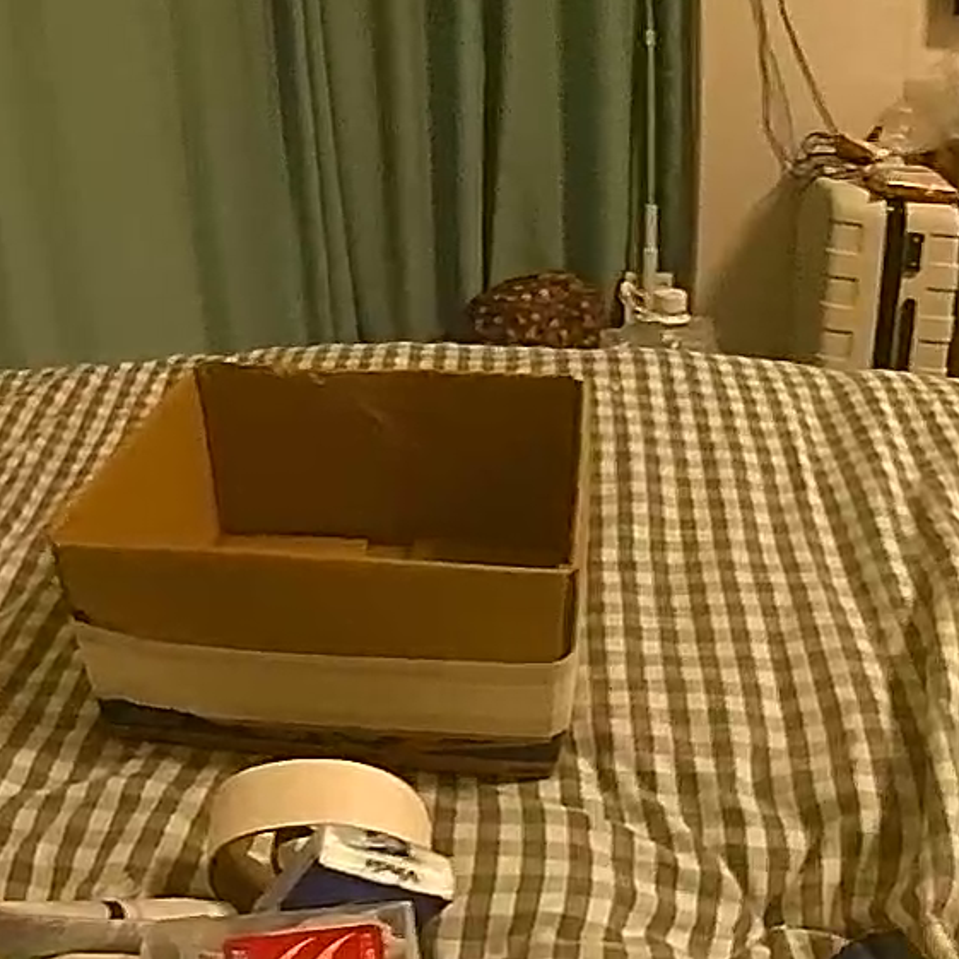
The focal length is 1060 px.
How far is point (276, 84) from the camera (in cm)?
216.6
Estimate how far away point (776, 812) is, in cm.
43.3
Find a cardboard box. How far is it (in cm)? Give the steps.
Pixel: (298, 599)
Edge pixels: (55, 552), (584, 571)
Size in the image = sqrt((584 - 55)^2 + (571 - 552)^2) = 529 px
Physical size ≈ 21.6 cm
Distance from the camera = focal length * physical size / size in the image = 1060 * 21.6 / 529 = 43.3 cm
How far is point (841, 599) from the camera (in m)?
0.531
